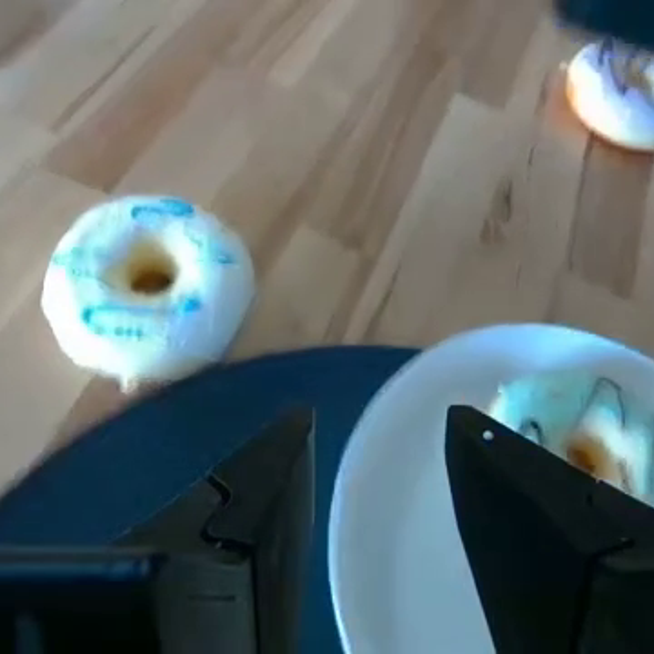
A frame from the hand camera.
> The cream donut at column 146, row 298 is how far from the camera?
Around 23.8 cm
> How do I get my jaws over to the white plate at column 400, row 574? Need all three directions.
1.3 cm right, then 10.8 cm down, then 8.3 cm forward
> For this frame, decide whether the end effector is aligned with the cream donut at column 146, row 298 to within 4 cm. (yes/no)
No
